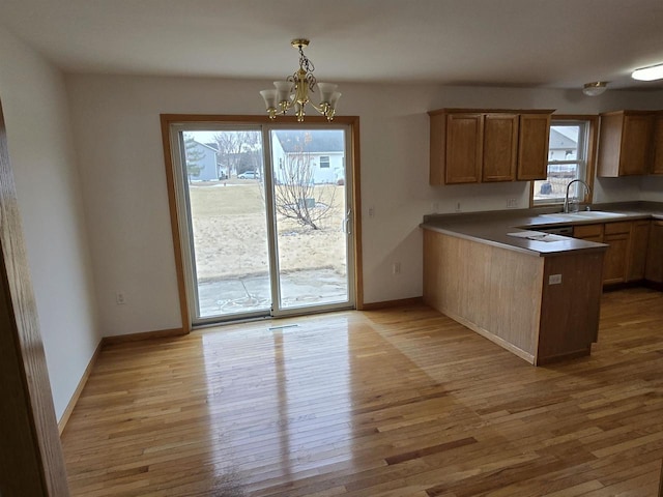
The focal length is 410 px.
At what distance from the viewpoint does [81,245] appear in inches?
135

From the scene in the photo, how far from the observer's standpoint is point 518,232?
393 cm

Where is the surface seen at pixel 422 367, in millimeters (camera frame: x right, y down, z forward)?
(721, 943, 3244)

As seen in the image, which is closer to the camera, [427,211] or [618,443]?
[618,443]

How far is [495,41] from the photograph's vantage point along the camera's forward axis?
2846 mm

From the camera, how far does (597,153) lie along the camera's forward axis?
5.23 meters

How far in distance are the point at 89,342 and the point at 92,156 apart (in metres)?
1.60

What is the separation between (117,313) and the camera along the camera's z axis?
12.7 ft

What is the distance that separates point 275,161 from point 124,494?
3026mm

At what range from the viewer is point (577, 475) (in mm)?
2066

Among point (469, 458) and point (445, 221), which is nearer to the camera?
point (469, 458)

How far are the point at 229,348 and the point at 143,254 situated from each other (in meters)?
1.21

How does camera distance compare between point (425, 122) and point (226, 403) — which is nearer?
point (226, 403)

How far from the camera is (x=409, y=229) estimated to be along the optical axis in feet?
15.2

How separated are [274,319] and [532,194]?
3470 millimetres

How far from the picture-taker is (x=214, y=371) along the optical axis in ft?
10.7

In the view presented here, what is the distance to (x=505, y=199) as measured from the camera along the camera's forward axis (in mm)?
4906

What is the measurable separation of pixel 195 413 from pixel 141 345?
1438 mm

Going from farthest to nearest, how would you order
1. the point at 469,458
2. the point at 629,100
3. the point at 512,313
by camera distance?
the point at 629,100 → the point at 512,313 → the point at 469,458

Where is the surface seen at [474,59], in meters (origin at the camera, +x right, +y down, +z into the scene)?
(1.17, -1.54, 3.33)

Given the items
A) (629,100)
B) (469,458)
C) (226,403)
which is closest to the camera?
(469,458)

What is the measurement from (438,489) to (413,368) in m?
1.25

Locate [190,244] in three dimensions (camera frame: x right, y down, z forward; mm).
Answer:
(-1408, -36, 4062)
